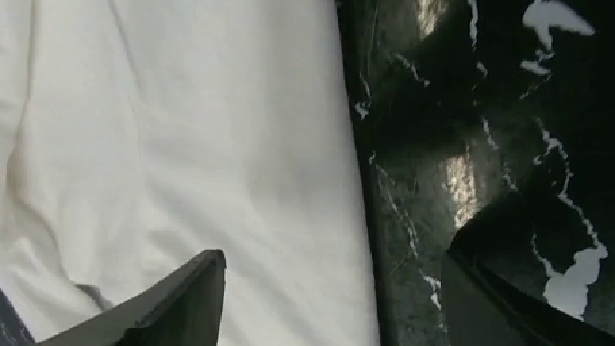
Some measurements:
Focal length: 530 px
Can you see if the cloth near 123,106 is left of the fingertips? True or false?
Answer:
True
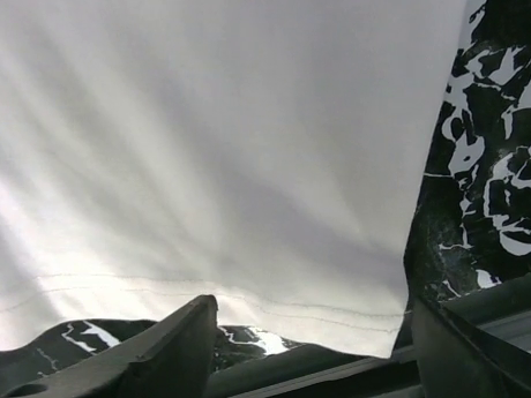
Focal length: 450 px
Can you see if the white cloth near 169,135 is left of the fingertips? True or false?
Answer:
True
